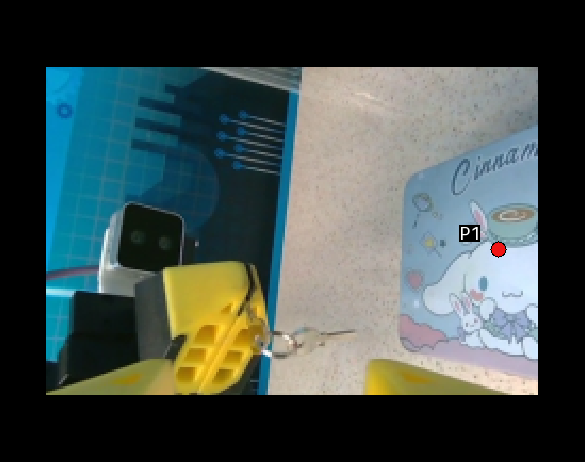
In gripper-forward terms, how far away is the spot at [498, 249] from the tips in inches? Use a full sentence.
Depth-wise, along the approach, the spot at [498, 249] lies in front of the fingers by 4.6 in.

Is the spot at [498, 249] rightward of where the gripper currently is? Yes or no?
Yes

